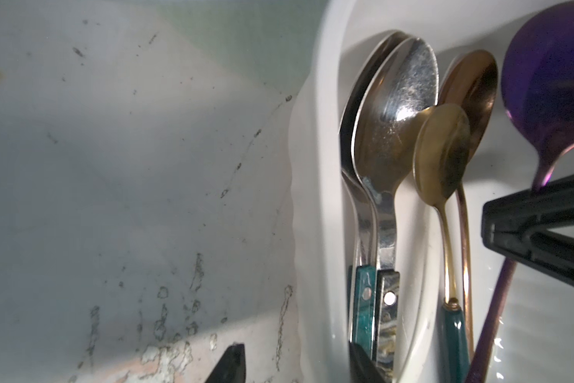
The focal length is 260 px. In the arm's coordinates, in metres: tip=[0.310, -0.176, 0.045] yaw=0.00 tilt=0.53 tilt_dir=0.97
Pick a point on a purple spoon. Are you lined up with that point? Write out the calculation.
Purple spoon: pixel (570, 71)
Spot straight below the gripper: (273, 305)
Offset right in the picture ≈ 0.088 m
Offset up in the picture ≈ 0.090 m
Picture right, in the arm's axes = (cos(yaw), sin(yaw)) = (cos(0.00), sin(0.00)) = (1.000, 0.000)
Picture up, in the arm's axes = (-sin(yaw), cos(yaw)) = (0.000, 1.000)
Move = offset right × picture right + offset up × picture up = 0.088 × (1.000, 0.000) + 0.090 × (0.000, 1.000) = (0.088, 0.090) m
Goal = tip + move = (0.310, -0.176) + (0.088, 0.090) = (0.398, -0.086) m
Distance to move = √(0.088² + 0.090²) = 0.126 m
Lined up (within 0.02 m)? 0.126 ≥ 0.02, so no
